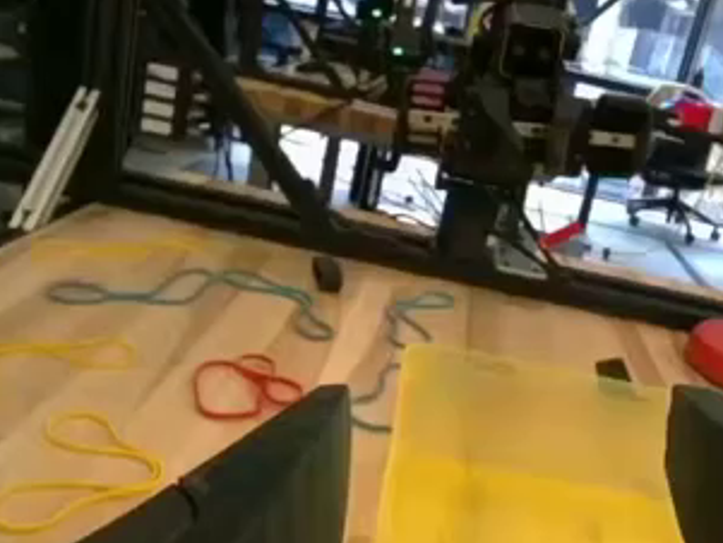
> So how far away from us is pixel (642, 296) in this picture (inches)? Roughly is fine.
30 in
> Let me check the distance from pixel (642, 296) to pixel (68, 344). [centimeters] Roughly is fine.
53 cm
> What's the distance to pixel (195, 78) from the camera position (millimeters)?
811 mm
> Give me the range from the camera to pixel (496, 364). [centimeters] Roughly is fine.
42 cm
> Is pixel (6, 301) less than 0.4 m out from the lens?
nope
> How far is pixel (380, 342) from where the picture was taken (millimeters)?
599 mm
